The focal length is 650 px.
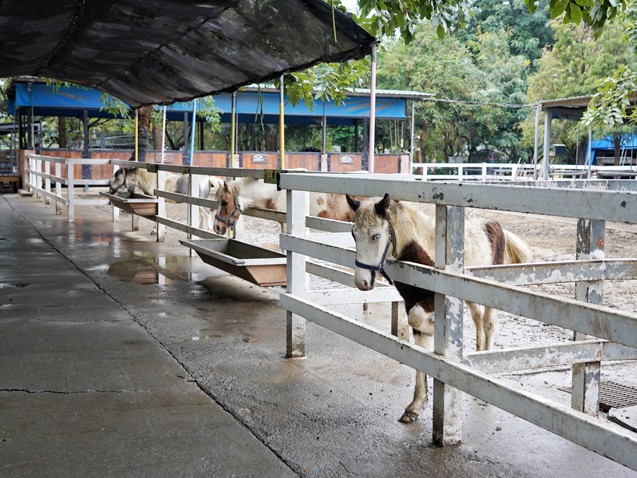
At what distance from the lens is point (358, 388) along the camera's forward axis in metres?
4.50

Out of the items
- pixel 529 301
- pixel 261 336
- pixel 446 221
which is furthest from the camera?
pixel 261 336

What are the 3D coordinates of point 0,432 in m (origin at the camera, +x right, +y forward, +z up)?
(-1.78, 3.66, -1.08)

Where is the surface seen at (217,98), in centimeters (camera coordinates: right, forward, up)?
(-449, 2915, 627)

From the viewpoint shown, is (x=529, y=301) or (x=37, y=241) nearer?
(x=529, y=301)

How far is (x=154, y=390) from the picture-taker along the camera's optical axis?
14.4 ft

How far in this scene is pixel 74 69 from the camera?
10.9 metres

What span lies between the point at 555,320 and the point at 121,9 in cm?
604

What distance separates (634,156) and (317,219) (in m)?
30.6

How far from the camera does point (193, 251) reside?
10.7 meters

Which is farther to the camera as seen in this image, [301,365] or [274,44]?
[274,44]

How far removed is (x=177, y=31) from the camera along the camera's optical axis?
25.7ft

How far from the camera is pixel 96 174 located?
27.0 meters

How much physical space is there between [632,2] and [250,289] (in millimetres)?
8448

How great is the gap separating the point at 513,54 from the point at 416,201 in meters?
47.3

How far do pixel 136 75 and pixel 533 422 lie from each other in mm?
9599

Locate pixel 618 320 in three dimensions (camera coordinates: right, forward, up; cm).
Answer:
(112, 242, -30)

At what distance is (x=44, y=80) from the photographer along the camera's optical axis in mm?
24633

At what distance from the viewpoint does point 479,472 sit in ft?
10.5

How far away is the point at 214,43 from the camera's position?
787cm

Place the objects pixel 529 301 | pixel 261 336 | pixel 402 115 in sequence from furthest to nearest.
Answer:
pixel 402 115
pixel 261 336
pixel 529 301

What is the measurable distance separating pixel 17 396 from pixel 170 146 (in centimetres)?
3529

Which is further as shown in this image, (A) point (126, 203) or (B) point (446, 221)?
(A) point (126, 203)
